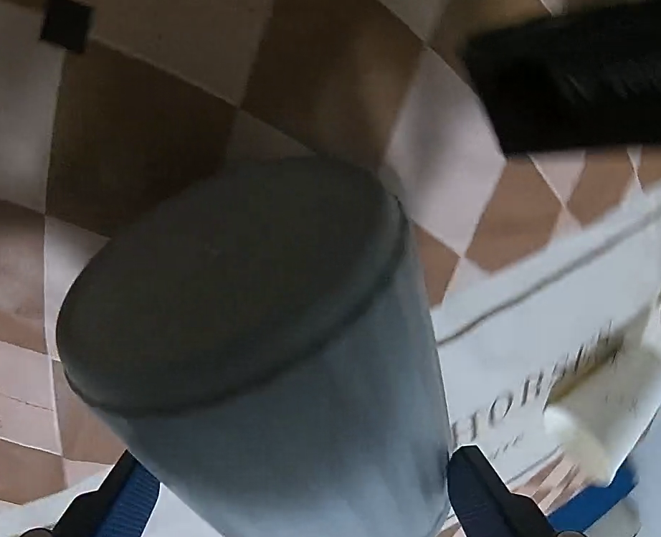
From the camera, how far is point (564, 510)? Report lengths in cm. Close to 101.2 cm.
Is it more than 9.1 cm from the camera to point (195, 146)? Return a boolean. true
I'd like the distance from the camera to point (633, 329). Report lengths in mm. The depth is 294 mm.
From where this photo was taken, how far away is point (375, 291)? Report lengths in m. Approximately 0.075 m.
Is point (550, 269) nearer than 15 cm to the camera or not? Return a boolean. false
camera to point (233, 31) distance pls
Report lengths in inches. Close to 4.2 in.
